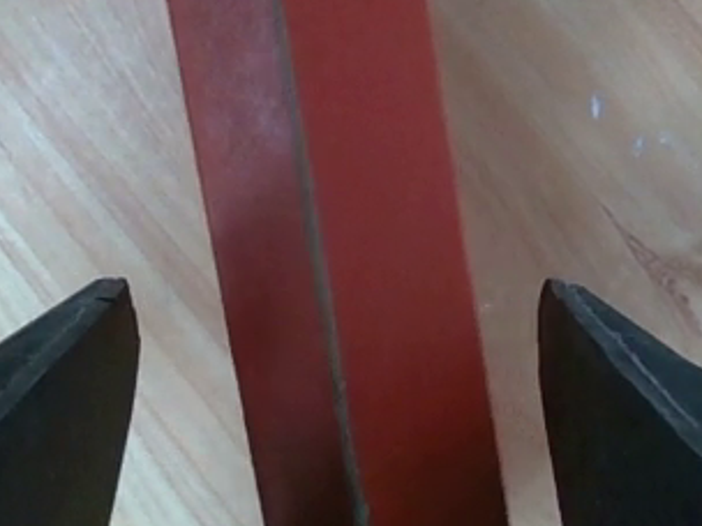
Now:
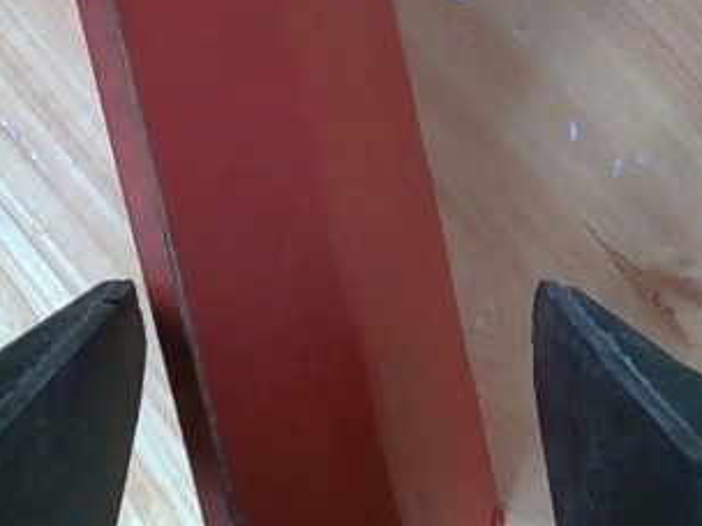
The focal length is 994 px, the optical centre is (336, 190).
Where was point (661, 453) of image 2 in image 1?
on the gripper
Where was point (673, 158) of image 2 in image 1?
[695, 139]
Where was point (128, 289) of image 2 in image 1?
on the gripper
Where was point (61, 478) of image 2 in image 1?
on the gripper
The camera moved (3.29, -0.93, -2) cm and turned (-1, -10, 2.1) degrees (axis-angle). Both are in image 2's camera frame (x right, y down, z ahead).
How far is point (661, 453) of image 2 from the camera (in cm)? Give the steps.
Match in image 1: it moves with the camera, so can't triangulate
Estimated depth: about 8.7 cm
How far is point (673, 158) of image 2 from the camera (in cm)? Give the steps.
Match in image 1: (695, 139)
Lens distortion: small
With the camera's turn undone = (695, 139) rotated by (1, 10, -2.1) degrees = (904, 99)
Disparity in x = 904 - 673 = 231 px
Pixels from centre = 904 - 336 = 568 px
Depth = (focal length * move right - pixels from centre * move ahead) / disparity = (994 * 3.29 - 568 * (-2)) / 231 = (3270.26 - (-1136)) / 231 = 4406.26 / 231 = 19.1 cm
